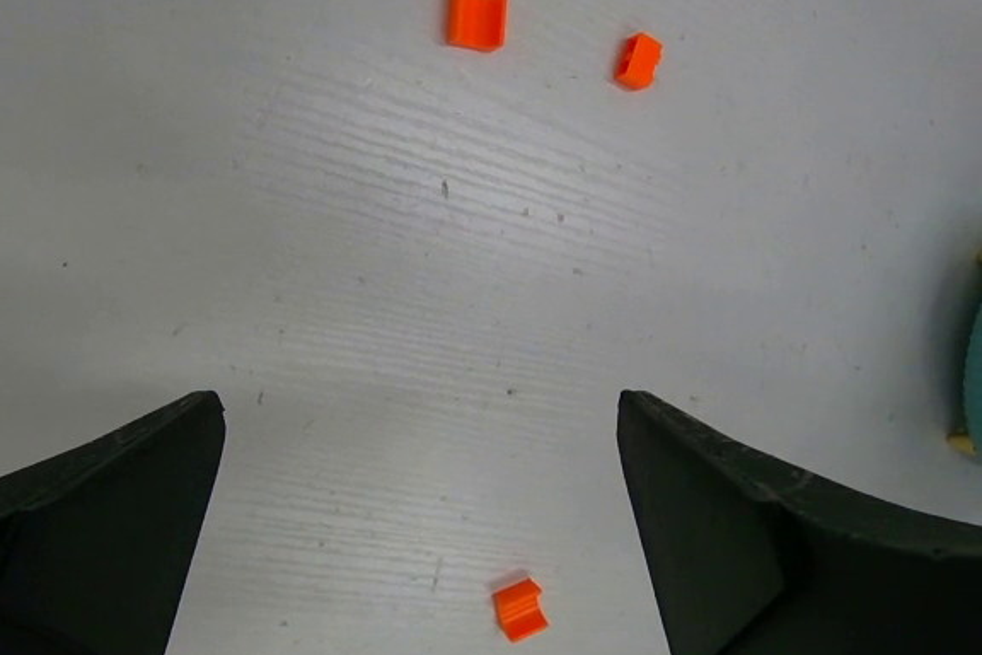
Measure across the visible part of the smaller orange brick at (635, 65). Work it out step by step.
Real size: about 1.8 cm
Edge pixels: (628, 89), (646, 35)
Apparent size = sqrt((646 - 628)^2 + (89 - 35)^2) = 57 px
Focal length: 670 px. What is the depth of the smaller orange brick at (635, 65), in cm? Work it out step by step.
Distance from the camera = focal length * real size / apparent size = 670 * 1.8 / 57 = 21.2 cm
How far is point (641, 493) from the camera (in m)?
0.13
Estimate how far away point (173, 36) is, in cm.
18.2
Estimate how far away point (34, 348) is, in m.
0.18
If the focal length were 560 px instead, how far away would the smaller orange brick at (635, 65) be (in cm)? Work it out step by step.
Distance from the camera = focal length * real size / apparent size = 560 * 1.8 / 57 = 17.7 cm
